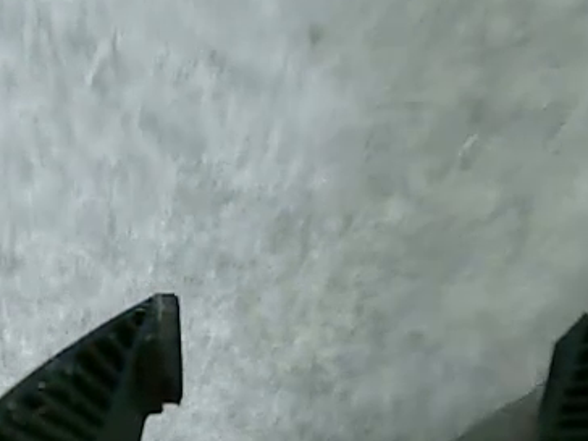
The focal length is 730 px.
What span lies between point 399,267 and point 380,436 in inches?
2.57

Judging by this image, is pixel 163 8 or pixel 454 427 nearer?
pixel 163 8

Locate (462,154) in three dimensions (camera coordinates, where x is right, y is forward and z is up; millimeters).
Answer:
(61, 279, 24)

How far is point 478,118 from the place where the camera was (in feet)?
0.912

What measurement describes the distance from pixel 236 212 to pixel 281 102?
0.142 ft

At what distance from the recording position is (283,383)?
0.917 feet

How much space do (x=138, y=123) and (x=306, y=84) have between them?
6.2cm

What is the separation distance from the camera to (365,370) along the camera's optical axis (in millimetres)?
284

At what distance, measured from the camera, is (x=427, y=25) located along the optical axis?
270mm

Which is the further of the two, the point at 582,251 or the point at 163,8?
the point at 582,251

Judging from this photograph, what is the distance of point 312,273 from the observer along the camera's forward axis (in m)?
0.276

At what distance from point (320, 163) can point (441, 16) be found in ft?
0.223

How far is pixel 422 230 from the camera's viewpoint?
28.0 centimetres

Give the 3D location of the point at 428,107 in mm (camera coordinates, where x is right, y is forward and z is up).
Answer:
(49, 275, 41)

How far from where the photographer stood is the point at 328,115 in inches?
10.59

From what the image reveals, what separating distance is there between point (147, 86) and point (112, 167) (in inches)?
1.25

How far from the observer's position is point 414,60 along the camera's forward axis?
0.890 ft

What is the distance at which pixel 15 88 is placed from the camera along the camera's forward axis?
250 millimetres

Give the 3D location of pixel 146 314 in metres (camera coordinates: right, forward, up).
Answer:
(-0.025, 0.124, -0.016)

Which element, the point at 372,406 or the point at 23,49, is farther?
the point at 372,406
